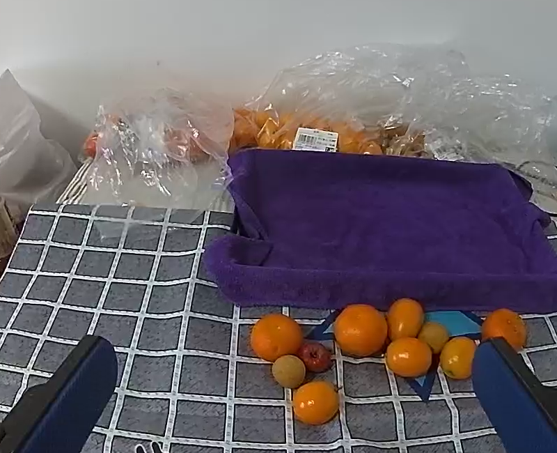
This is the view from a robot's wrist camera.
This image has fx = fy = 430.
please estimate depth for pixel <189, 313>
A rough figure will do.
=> about 0.35 m
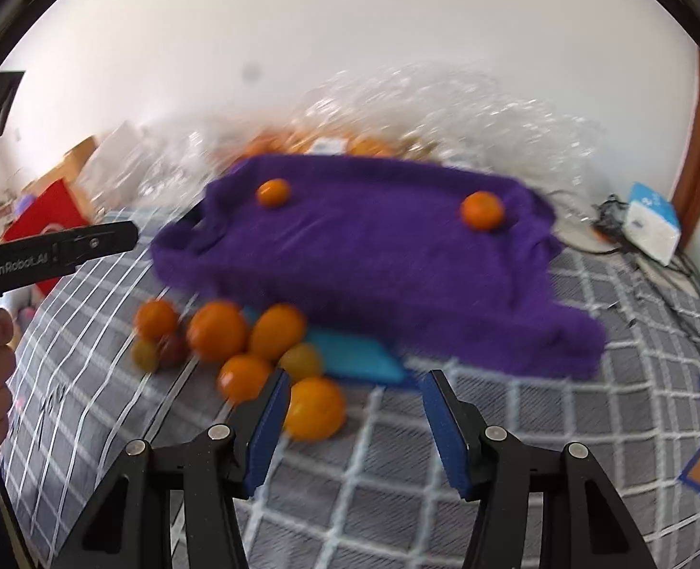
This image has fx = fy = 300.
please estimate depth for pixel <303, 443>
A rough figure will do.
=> about 0.14 m
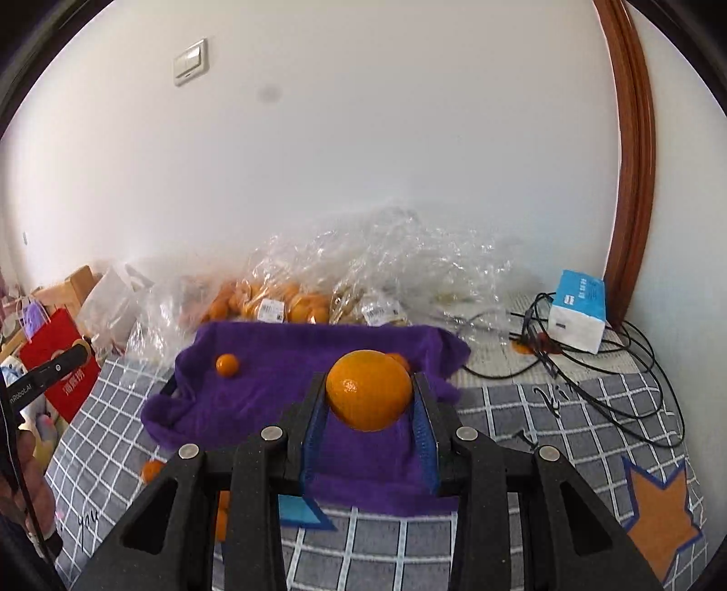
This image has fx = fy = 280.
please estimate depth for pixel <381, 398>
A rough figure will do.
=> about 0.10 m
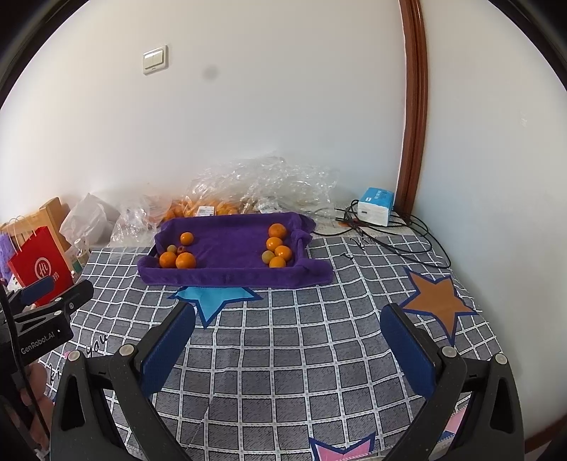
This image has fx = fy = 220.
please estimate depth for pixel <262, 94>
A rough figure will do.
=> about 0.52 m
